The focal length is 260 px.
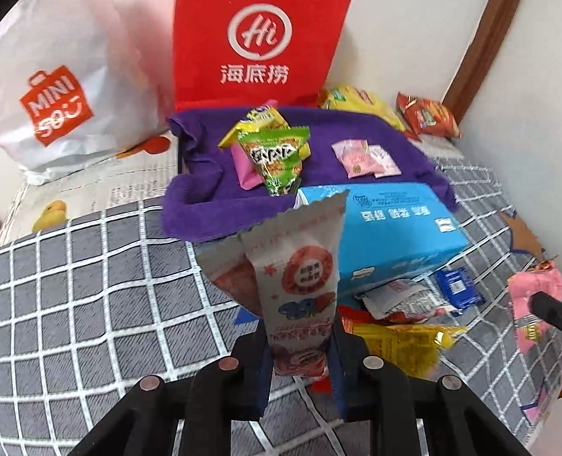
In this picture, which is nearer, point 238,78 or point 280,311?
point 280,311

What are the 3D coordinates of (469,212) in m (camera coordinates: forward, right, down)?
(0.328, 0.291, -0.030)

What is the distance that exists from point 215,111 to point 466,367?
0.43 meters

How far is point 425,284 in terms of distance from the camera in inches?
9.17

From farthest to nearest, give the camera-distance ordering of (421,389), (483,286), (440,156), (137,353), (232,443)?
(440,156) > (483,286) > (137,353) > (232,443) > (421,389)

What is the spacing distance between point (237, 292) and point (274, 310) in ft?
0.04

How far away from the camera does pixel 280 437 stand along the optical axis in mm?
130

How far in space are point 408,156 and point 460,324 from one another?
9.98 inches

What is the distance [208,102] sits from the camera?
13.10 inches

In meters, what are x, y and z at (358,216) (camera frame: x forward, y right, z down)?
(0.195, 0.059, -0.009)

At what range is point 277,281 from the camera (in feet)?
0.23

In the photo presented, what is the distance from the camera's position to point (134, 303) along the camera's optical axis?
0.585 feet

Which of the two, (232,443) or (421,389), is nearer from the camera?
(421,389)

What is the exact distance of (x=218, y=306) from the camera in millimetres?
192

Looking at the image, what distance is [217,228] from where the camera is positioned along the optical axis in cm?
21.7

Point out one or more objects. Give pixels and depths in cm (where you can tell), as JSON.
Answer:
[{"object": "white plastic bag", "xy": [58, 98]}, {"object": "silvery wrapper", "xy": [399, 297], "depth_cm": 18.9}, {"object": "tall cone snack", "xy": [293, 288], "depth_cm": 7.2}, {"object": "yellow packet", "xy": [393, 343], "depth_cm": 14.0}, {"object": "little blue packet", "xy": [458, 288], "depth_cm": 21.9}, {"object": "green snack bag", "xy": [274, 157], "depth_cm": 24.4}]

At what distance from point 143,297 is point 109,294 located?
0.107ft

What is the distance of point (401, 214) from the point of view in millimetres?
206
